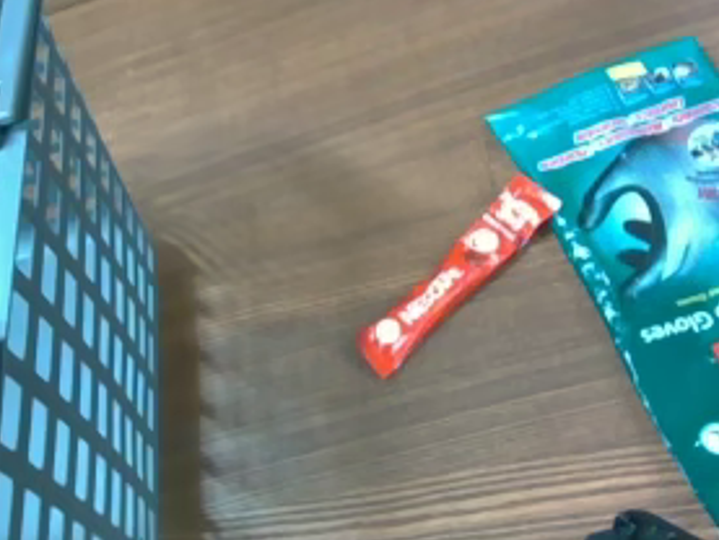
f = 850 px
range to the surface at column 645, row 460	481 mm
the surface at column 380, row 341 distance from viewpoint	527 mm
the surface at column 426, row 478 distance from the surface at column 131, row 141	355 mm
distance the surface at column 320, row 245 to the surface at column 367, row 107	120 mm
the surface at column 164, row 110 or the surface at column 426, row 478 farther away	The surface at column 164, row 110
